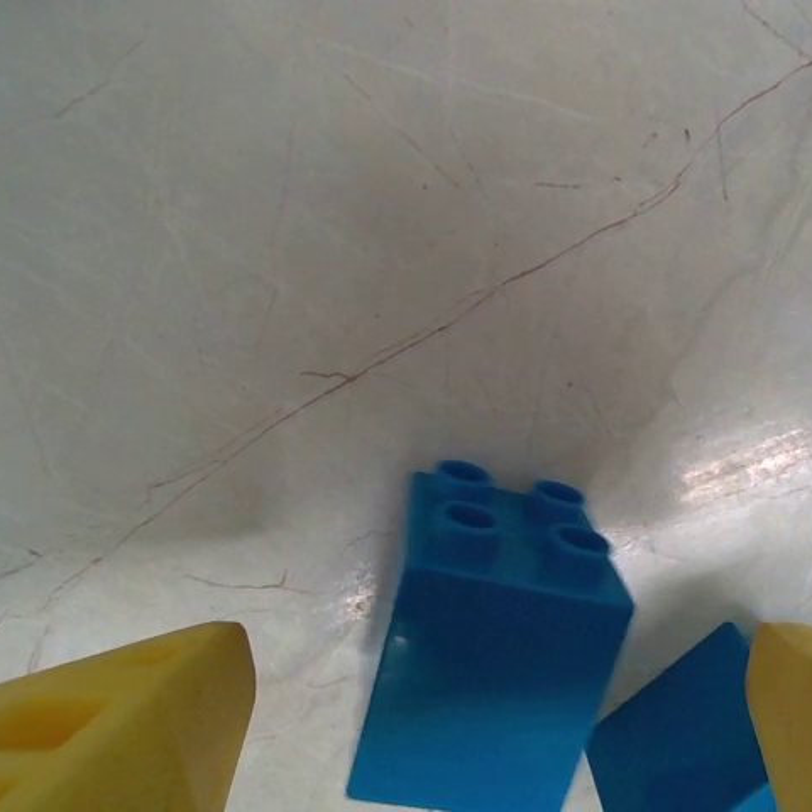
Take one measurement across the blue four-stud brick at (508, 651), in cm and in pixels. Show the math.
True span ≈ 3.2 cm
Endpoints: (389, 626), (611, 673)
Span in pixels = sqrt((611 - 389)^2 + (673 - 626)^2) = 227 px
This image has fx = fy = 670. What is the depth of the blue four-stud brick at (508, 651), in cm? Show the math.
Distance = focal length * true span / span in pixels = 670 * 3.2 / 227 = 9.4 cm
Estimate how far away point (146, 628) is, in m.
0.12
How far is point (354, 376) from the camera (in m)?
0.11
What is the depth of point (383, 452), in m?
0.11
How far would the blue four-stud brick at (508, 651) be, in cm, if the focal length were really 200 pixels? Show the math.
Distance = focal length * true span / span in pixels = 200 * 3.2 / 227 = 2.8 cm
